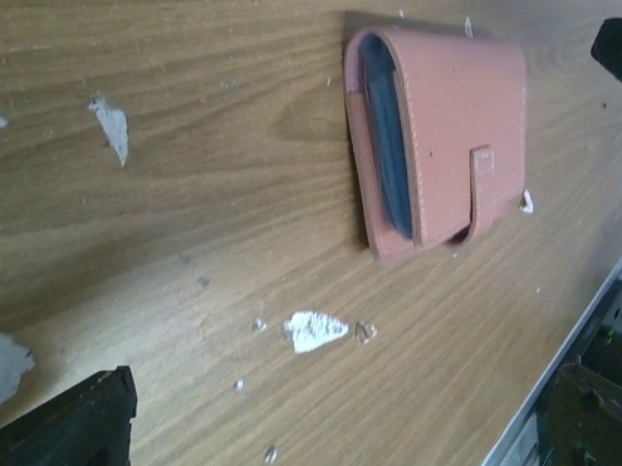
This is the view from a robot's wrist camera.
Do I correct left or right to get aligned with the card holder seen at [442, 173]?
right
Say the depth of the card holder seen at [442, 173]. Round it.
17 centimeters
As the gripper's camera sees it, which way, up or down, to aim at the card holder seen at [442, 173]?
up
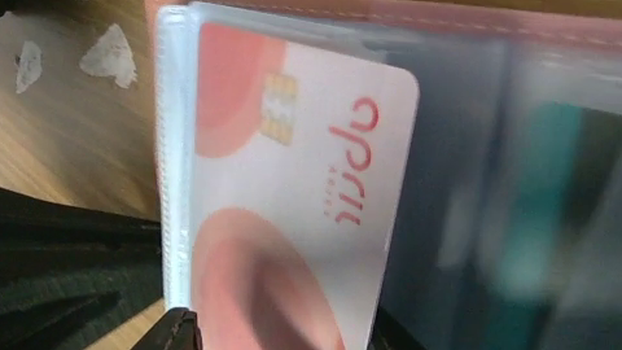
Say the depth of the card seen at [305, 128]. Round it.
8 centimeters
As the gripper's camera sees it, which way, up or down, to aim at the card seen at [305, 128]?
up
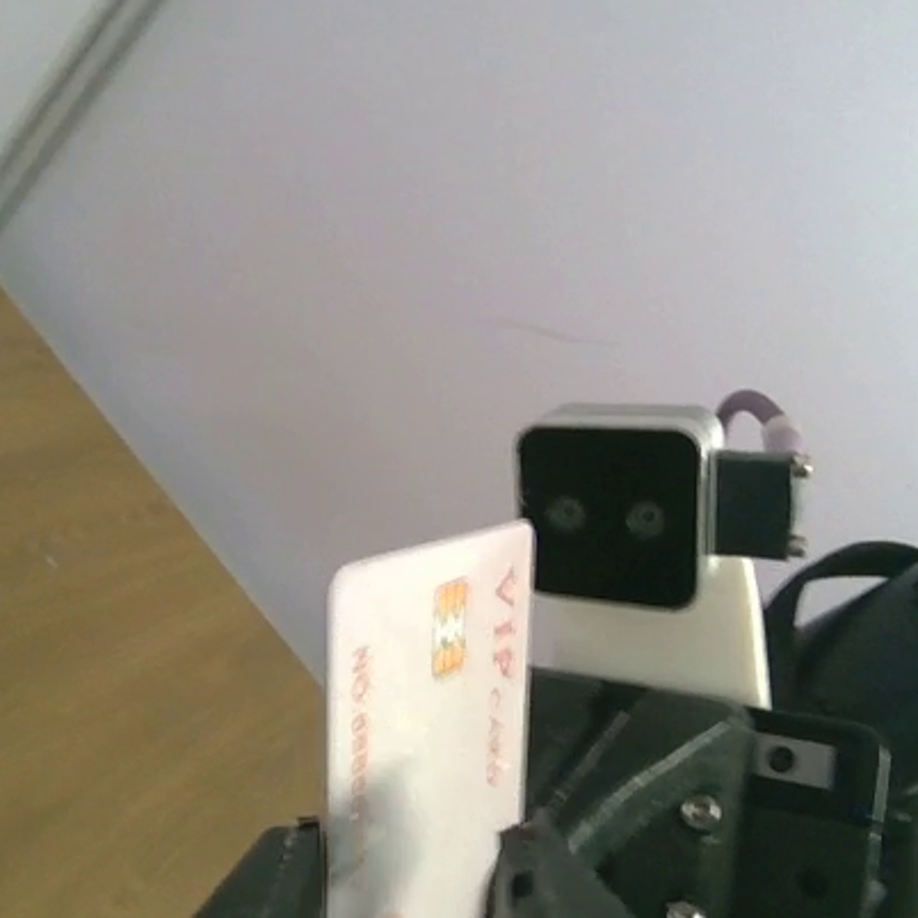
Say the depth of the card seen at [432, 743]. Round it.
10 centimeters
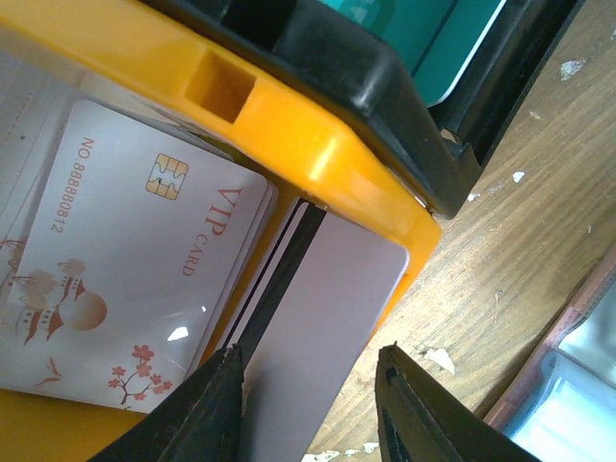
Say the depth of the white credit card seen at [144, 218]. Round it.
11 centimeters
